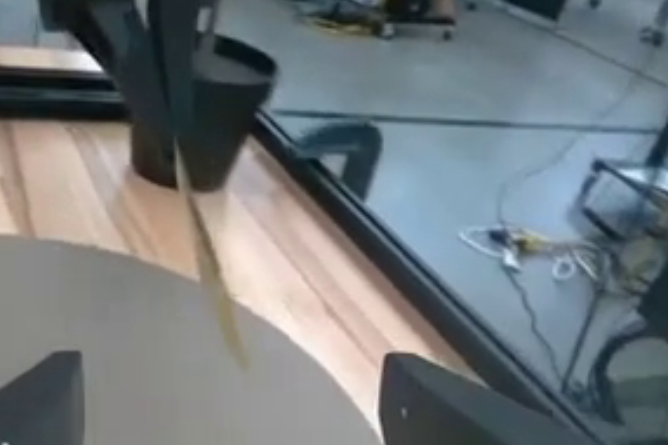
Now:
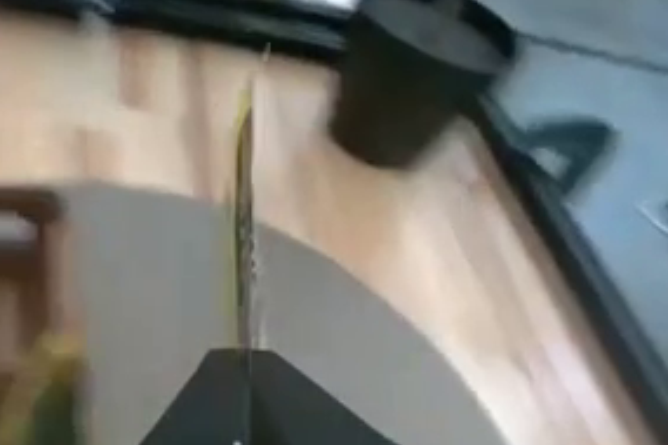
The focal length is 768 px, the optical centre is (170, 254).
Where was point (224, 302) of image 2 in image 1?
[63, 312]
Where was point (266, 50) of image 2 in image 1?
[71, 120]
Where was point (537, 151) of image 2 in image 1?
[324, 157]
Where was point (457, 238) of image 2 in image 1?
[263, 233]
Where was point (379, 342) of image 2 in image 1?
[205, 319]
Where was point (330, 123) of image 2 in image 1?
[134, 162]
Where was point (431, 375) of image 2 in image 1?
[255, 336]
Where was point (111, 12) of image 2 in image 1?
out of view
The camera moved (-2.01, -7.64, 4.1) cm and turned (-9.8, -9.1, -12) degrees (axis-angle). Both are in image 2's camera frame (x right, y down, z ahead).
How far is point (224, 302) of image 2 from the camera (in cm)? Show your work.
Same point in image 1: (63, 312)
Lens distortion: small
With the camera's turn undone = (63, 312) rotated by (9.8, 9.1, 12) degrees = (189, 170)
Shift in y = 170 - 302 = -132 px
Pixels from centre = 170 - 254 = -84 px
Depth = (focal length * move down - pixels from centre * move ahead) / shift = (768 * (-7.64) - (-84) * 4.1) / (-132) = (-5867.52 - (-344.4)) / (-132) = -5523.12 / (-132) = 41.8 cm
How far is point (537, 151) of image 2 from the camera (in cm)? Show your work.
Same point in image 1: (324, 157)
Lens distortion: small
With the camera's turn undone = (324, 157) rotated by (9.8, 9.1, 12) degrees = (497, 63)
Shift in y = 63 - 151 = -88 px
Pixels from centre = 63 - 254 = -191 px
Depth = (focal length * move down - pixels from centre * move ahead) / shift = (768 * (-7.64) - (-191) * 4.1) / (-88) = (-5867.52 - (-783.1)) / (-88) = -5084.42 / (-88) = 57.8 cm
